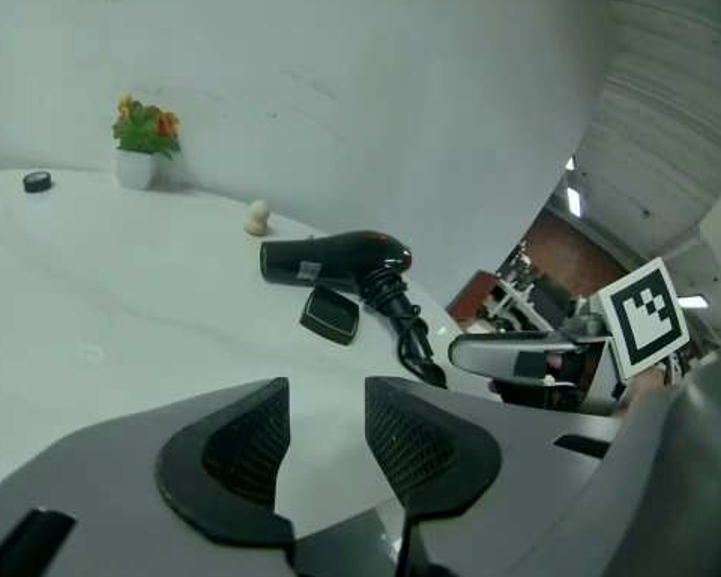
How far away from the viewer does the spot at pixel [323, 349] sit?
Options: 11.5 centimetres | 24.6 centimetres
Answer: 24.6 centimetres
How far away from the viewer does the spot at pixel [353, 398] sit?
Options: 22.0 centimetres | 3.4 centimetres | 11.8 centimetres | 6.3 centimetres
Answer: 22.0 centimetres
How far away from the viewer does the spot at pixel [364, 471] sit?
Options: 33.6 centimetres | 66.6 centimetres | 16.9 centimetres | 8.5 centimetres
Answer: 16.9 centimetres
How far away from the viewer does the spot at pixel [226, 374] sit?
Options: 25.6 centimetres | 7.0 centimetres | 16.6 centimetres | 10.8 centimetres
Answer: 16.6 centimetres
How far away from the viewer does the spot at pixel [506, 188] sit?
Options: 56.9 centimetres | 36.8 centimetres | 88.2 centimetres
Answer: 88.2 centimetres
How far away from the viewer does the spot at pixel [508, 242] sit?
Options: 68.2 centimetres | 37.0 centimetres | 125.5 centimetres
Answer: 125.5 centimetres
